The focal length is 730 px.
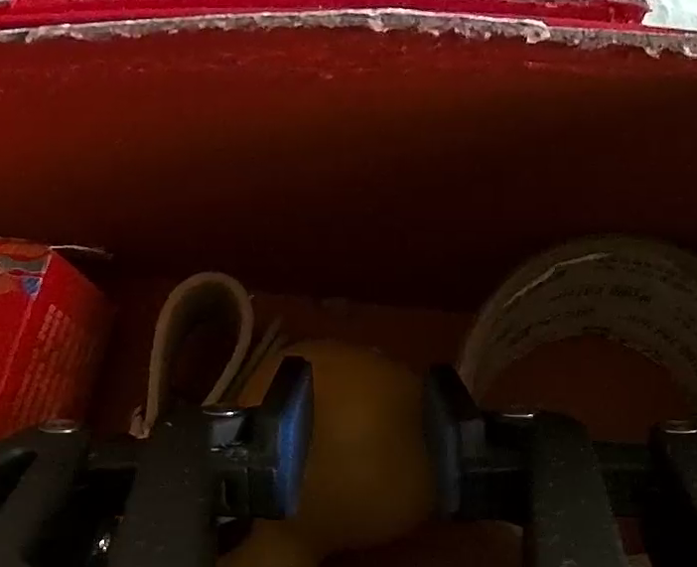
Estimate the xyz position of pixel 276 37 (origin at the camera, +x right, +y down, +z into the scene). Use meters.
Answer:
(-0.013, -0.045, 0.131)

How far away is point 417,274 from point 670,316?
7.2 cm

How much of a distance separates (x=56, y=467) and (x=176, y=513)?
1.8 cm

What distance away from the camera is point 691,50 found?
4.49 inches

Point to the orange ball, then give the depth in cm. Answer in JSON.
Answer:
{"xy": [363, 444], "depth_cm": 17.0}

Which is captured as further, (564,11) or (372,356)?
(372,356)

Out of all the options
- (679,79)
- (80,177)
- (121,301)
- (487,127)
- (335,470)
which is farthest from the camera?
(121,301)

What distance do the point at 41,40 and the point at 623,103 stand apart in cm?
11.9

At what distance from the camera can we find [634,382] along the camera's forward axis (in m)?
0.198

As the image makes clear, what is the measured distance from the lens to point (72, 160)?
187mm

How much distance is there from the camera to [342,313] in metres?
0.235

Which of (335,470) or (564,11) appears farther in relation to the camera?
(335,470)

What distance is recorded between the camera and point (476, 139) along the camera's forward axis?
5.90 inches

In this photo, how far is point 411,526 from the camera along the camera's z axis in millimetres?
176

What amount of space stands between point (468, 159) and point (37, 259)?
0.408 ft

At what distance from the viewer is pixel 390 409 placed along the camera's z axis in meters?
0.172

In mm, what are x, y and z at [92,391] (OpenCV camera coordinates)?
(-81, 36, 224)

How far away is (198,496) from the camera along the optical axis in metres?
0.076
